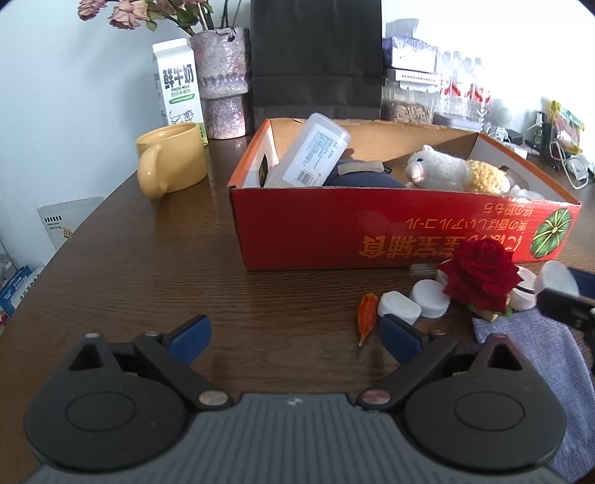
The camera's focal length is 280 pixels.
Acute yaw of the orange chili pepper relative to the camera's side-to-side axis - 77°
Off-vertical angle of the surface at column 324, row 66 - 3°
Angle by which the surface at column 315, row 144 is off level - 65°
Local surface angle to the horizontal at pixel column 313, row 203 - 87°
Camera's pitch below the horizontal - 37°
